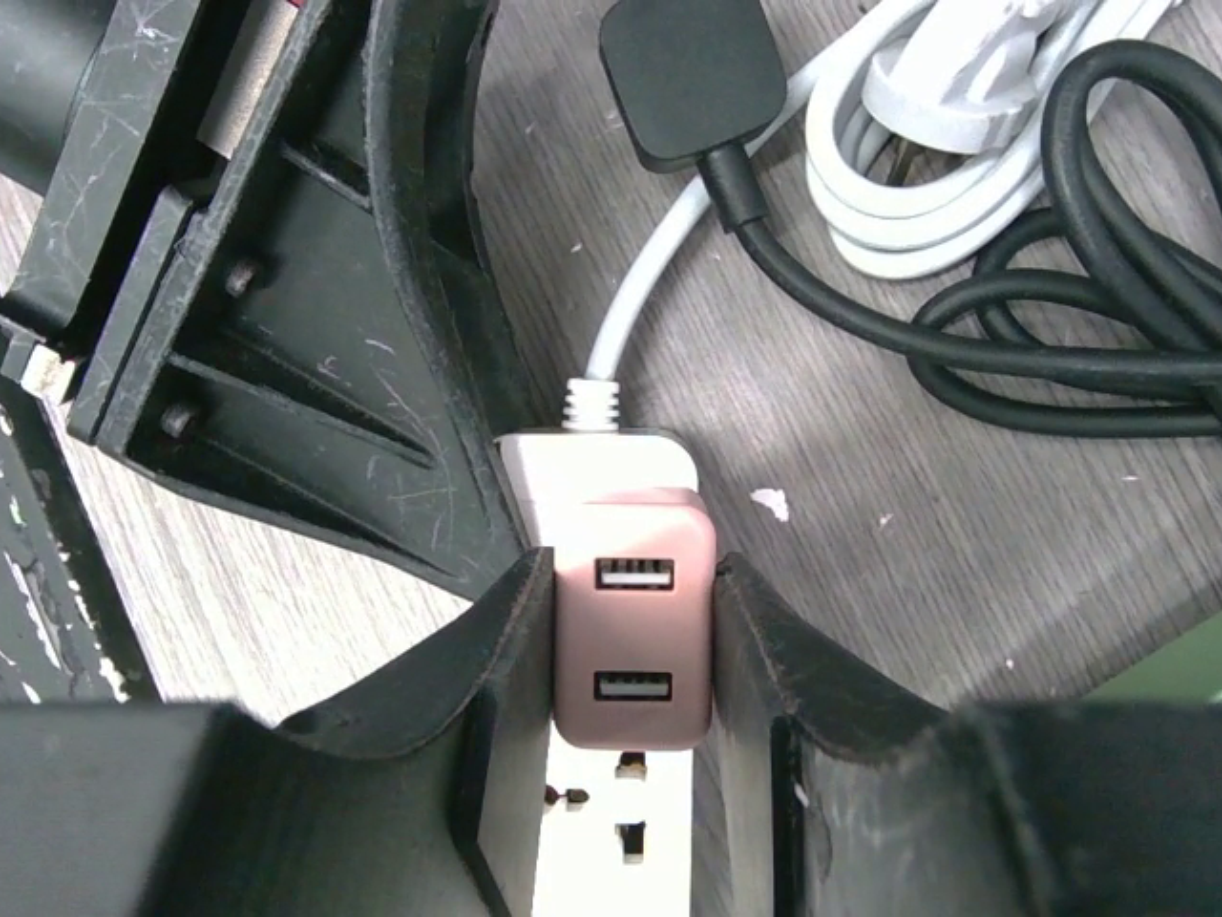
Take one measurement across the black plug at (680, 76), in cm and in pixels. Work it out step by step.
Actual size ~ 3.6 cm
Opposite edges: (615, 98), (774, 45)
Size in the image = sqrt((774 - 615)**2 + (98 - 45)**2) = 168 px
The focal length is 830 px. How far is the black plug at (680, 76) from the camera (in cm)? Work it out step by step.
Distance = focal length * actual size / size in the image = 830 * 3.6 / 168 = 17.8 cm
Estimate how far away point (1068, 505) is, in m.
0.19
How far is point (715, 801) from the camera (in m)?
0.03
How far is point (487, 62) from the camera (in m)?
0.22
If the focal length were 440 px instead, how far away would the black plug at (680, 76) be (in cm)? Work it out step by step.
Distance = focal length * actual size / size in the image = 440 * 3.6 / 168 = 9.4 cm
